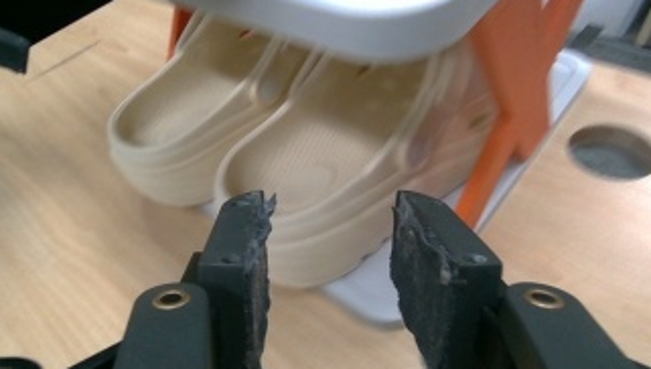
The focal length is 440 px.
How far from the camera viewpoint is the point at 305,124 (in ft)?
0.850

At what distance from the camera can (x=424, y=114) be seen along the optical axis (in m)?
0.215

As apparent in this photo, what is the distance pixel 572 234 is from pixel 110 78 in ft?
1.354

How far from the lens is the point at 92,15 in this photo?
528mm

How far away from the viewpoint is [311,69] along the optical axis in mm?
259

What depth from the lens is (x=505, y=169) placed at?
27.5cm

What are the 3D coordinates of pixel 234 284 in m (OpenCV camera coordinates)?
(-0.015, 0.017, 0.072)

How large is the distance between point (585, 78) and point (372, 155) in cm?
18.1

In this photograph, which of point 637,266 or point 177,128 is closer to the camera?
point 637,266

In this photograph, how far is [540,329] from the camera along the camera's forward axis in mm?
63

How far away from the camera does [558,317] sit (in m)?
0.066

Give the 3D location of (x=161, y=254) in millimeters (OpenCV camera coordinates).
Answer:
(-106, 45, 277)

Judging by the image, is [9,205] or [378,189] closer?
[378,189]

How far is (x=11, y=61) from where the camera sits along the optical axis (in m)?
0.293

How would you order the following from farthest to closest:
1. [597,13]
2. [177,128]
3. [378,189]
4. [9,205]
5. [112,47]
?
[597,13]
[112,47]
[9,205]
[177,128]
[378,189]

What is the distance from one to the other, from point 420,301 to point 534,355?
29mm

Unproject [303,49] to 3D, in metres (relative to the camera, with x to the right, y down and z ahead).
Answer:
(-0.014, -0.082, 0.271)

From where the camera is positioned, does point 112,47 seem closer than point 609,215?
No

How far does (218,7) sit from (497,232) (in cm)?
20.0

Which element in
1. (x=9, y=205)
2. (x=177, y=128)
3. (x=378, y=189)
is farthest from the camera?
(x=9, y=205)

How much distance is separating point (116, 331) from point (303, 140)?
155 mm

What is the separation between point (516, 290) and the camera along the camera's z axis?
0.072 m

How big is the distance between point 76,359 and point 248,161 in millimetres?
149
